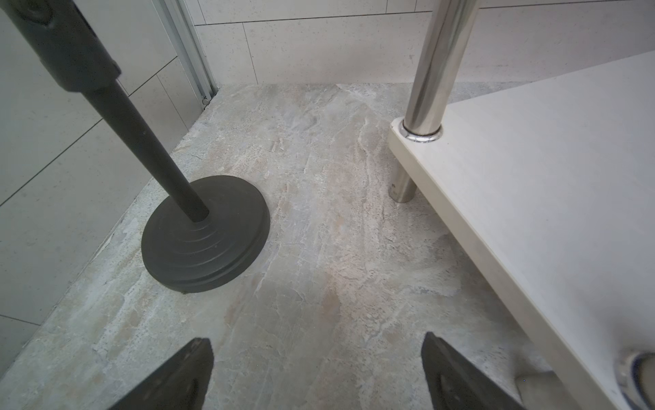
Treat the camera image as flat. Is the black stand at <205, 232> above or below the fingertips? The black stand at <205, 232> appears above the fingertips in the camera image.
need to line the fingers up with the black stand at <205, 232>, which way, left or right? I'm going with left.
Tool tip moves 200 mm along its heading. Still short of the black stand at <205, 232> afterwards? Nope
